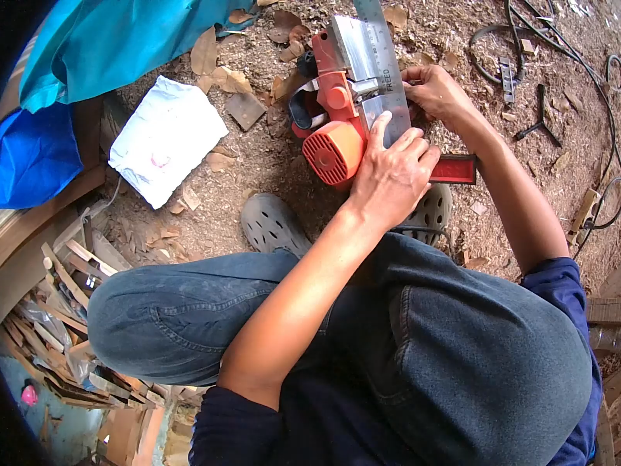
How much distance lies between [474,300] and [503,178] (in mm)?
192

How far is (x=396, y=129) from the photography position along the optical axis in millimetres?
296

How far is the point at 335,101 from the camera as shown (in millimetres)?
252

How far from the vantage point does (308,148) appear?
0.283 meters

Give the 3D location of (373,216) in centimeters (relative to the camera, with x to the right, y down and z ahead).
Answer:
(7.1, -1.9, 26.4)

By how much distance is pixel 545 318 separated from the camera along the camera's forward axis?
82 mm

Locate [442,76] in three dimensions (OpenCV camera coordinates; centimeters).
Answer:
(16.8, -21.2, 23.3)

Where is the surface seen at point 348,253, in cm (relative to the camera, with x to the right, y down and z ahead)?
(4.1, 2.2, 26.1)

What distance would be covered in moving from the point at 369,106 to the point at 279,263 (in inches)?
11.27

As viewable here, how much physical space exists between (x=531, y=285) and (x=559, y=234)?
0.085 m

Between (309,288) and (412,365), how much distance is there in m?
0.150

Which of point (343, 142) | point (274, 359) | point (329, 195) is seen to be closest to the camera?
point (274, 359)

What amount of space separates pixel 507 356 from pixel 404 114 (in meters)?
0.302

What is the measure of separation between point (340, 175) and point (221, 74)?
28.2 centimetres

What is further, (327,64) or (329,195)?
(329,195)

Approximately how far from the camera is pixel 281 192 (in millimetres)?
468

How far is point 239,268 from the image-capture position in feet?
1.181

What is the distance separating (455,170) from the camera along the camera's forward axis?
27.6 cm

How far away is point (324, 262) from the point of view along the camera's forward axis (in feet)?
0.853

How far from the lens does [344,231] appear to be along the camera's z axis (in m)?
0.265

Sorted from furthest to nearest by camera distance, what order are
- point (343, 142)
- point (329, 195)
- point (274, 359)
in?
point (329, 195) > point (343, 142) > point (274, 359)

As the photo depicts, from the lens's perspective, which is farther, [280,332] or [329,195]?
[329,195]
